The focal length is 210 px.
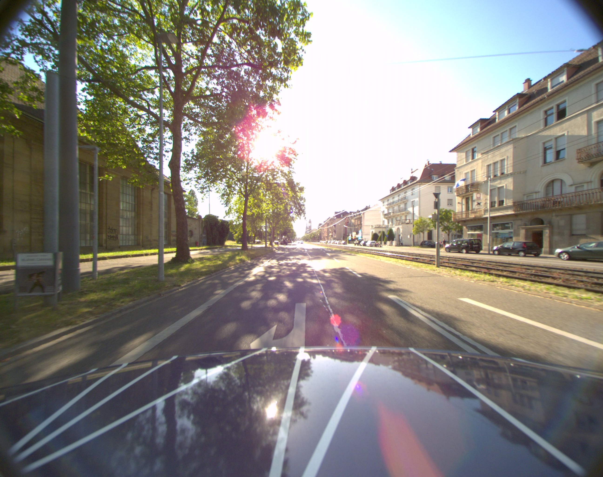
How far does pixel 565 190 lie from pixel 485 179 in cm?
774

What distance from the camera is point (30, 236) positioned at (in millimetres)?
12316

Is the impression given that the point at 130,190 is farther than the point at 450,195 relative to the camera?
No

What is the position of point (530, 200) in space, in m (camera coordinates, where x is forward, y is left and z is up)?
(22.49, -24.25, 4.28)

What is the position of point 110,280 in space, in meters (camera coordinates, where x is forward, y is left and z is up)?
(7.94, 7.22, -1.48)

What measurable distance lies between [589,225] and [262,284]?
28073 mm

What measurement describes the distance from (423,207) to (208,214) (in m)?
49.8

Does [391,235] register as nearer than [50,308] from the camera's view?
No

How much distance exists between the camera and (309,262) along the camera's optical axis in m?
15.0

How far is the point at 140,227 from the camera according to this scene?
20.9 m

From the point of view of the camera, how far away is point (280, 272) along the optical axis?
10904 mm

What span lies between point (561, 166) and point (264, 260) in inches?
1137

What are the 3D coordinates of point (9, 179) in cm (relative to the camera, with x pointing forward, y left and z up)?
(1142, 1580, 330)

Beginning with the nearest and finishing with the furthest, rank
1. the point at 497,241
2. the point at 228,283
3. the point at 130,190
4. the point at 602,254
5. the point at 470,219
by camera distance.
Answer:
1. the point at 228,283
2. the point at 602,254
3. the point at 130,190
4. the point at 497,241
5. the point at 470,219

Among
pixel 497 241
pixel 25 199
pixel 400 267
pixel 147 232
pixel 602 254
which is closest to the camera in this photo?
pixel 400 267

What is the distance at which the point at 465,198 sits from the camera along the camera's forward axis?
102ft

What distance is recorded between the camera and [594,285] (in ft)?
22.1

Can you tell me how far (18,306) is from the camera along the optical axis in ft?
15.0

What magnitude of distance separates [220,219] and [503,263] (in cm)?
4198

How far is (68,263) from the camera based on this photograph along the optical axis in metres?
5.67

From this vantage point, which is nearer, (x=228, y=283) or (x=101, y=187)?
(x=228, y=283)

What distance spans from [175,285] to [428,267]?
11560 mm

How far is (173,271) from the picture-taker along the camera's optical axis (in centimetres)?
1006
